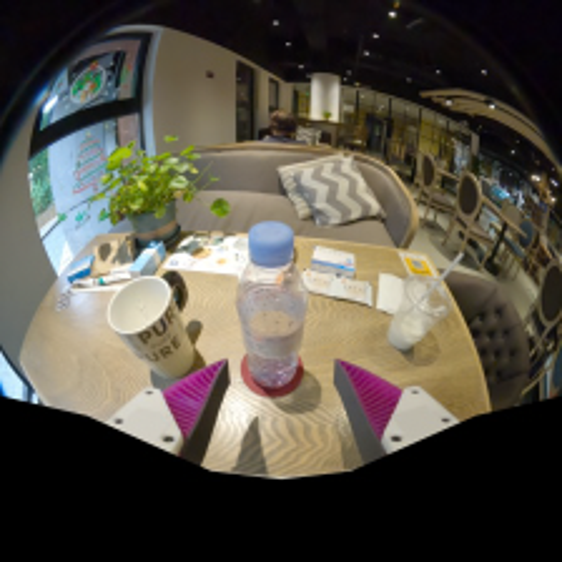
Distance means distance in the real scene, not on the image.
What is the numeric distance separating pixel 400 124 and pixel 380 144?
0.953 metres

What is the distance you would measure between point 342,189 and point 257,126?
149.68 inches

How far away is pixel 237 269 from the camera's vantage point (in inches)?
18.18

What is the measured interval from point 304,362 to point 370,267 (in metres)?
0.294

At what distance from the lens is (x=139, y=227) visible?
0.453 m

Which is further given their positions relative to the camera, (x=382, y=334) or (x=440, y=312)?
(x=382, y=334)

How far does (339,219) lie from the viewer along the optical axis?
1.085 metres

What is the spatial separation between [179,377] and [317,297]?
28.2 centimetres

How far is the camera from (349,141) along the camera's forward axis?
3.971 m

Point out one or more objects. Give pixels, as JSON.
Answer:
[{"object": "clear plastic water bottle", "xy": [272, 312]}, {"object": "white mug", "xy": [151, 322]}, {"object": "wooden worktop", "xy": [76, 352]}]

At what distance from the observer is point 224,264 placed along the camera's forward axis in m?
0.475

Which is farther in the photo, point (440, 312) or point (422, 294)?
point (422, 294)

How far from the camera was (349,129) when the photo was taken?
14.391ft

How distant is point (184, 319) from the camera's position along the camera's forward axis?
0.358 metres

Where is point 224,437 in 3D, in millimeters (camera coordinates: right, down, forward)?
(-73, 201, 217)

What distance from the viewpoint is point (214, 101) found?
196.2 cm

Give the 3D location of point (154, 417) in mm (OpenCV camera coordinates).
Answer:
(-56, 60, 68)

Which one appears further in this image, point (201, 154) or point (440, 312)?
point (201, 154)
